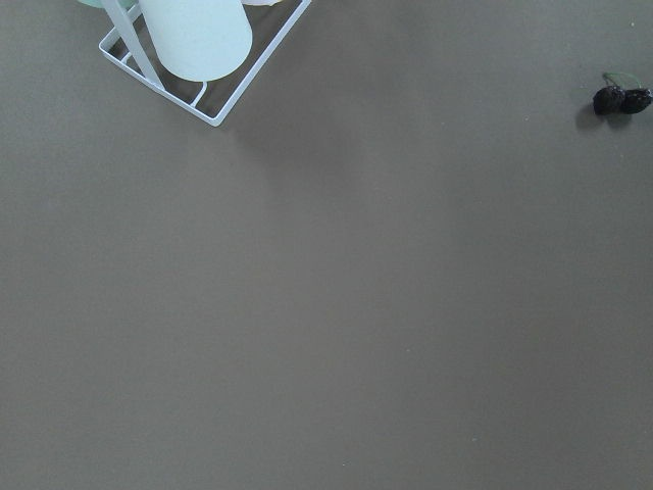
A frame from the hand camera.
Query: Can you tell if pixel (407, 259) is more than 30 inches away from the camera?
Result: No
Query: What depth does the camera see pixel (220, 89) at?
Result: 17.9 inches
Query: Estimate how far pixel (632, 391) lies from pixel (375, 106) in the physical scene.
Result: 13.7 inches
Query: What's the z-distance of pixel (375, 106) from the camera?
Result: 18.1 inches
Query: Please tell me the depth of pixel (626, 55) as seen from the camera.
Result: 19.0 inches
